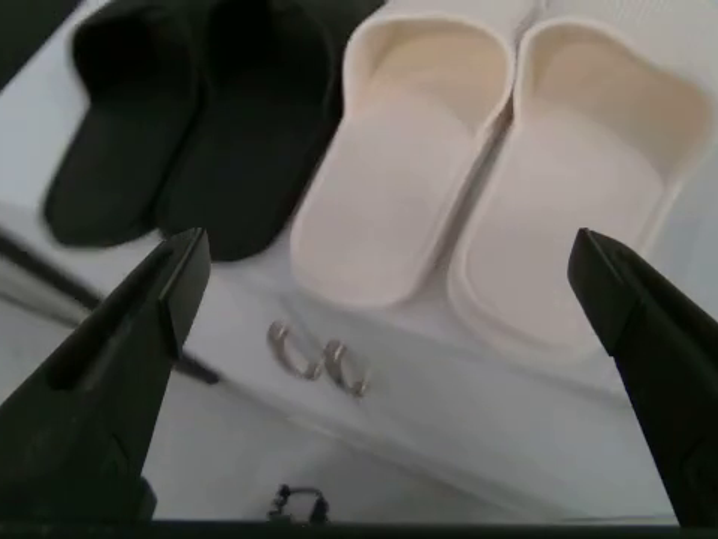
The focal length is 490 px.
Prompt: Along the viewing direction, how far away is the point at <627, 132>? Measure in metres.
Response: The depth is 0.246 m.

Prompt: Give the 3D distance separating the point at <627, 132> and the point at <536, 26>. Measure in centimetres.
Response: Looks like 7.1 cm.

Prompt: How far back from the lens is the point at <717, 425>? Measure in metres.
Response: Close to 0.074 m.

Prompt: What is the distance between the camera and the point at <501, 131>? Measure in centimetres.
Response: Maybe 26.9 cm.

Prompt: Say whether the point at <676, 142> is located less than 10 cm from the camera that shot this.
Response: No

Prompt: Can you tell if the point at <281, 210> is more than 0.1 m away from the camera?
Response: Yes

